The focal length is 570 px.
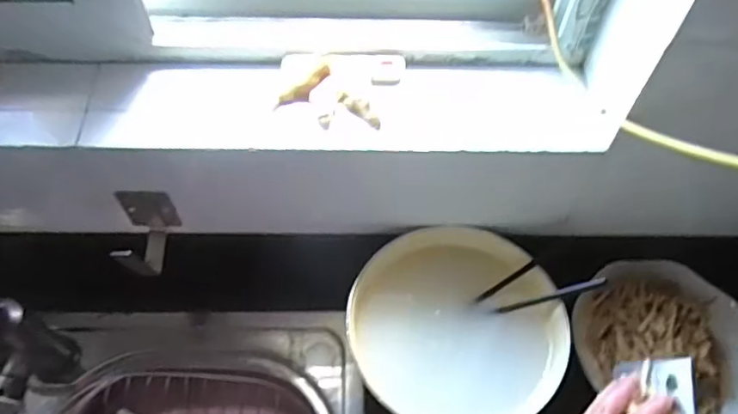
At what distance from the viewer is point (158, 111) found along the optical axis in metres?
0.51

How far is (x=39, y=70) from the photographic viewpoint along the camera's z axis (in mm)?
508

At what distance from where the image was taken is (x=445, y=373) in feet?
1.73

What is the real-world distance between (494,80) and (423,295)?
0.22 meters

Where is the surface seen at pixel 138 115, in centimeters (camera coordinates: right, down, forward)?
(-20.3, -8.1, 50.6)

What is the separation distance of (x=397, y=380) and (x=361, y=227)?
0.628ft

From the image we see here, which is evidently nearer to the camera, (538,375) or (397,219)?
(538,375)

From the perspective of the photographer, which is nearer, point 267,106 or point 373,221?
point 267,106

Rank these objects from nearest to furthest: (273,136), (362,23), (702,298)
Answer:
(273,136) → (362,23) → (702,298)

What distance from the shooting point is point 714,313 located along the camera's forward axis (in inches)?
23.49

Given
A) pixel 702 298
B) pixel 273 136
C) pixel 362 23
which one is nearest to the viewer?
pixel 273 136

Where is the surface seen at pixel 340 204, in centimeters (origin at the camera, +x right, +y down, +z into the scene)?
(-3.2, -0.2, 64.0)

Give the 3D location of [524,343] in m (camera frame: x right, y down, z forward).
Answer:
(0.149, 0.130, 0.548)

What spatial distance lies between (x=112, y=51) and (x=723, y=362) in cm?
66.5

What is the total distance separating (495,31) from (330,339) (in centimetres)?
36.1

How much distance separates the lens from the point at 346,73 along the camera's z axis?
1.653 ft

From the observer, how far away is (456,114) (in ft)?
1.69

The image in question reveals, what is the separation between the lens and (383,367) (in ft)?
1.70

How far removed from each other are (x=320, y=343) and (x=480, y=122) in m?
0.29

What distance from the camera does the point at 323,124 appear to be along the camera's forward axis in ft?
1.62

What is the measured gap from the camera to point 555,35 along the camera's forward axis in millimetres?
514

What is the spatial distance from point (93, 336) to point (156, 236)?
14.9cm

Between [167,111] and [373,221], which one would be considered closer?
[167,111]
